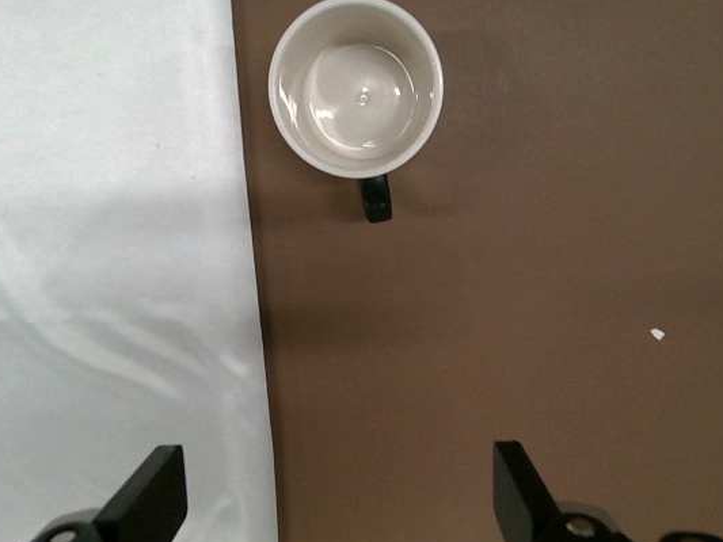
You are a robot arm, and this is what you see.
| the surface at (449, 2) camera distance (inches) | 14 |
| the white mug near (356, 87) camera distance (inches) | 14 |
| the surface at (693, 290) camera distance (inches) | 15 |
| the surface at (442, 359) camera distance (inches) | 16 |
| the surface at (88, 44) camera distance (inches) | 14 |
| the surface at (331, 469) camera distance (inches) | 17 |
